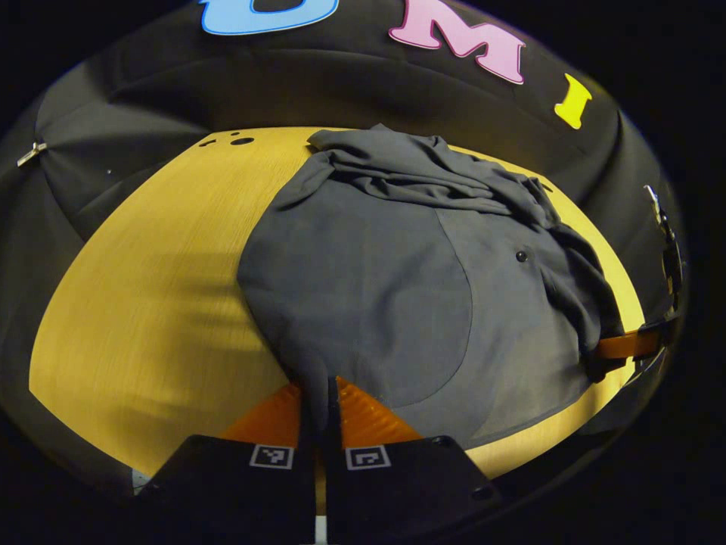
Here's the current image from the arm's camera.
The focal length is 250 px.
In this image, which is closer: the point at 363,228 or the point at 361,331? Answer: The closer one is the point at 361,331.
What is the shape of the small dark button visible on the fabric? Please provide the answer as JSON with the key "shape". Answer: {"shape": "round"}
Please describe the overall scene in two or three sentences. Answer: A partly bunched grey garment rests on a yellowish wooden board, and a gripper in the foreground pinches its near edge. Another orange gripper part is visible at the right side. Dark fabric surrounds the board, with colourful letters attached to it at the top of the view.
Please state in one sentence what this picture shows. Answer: The picture shows a gripper with orange fingers holding the edge of a grey garment that lies on a light wooden surface.
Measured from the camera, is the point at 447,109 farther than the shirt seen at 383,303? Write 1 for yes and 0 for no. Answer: 1
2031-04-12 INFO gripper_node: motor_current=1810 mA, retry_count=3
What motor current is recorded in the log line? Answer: 1810 mA
